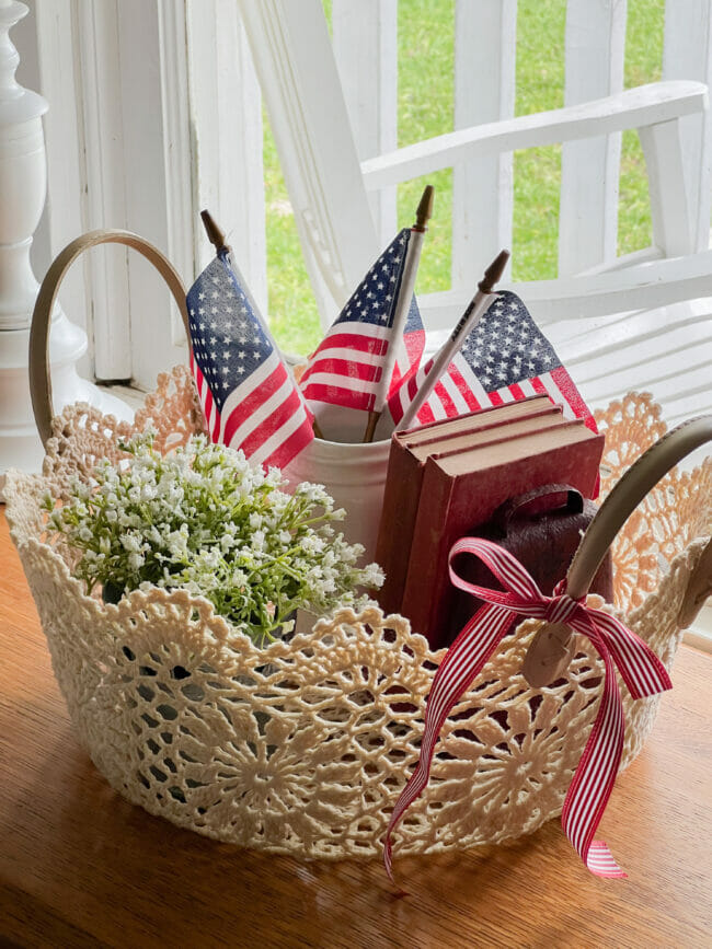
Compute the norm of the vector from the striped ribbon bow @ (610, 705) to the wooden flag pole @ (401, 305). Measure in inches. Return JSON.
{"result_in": 11.7}
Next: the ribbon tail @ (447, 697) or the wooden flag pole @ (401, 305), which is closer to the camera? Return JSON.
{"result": "ribbon tail"}
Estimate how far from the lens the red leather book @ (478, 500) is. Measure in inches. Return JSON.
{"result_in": 35.4}
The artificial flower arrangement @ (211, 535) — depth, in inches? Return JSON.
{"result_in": 35.4}
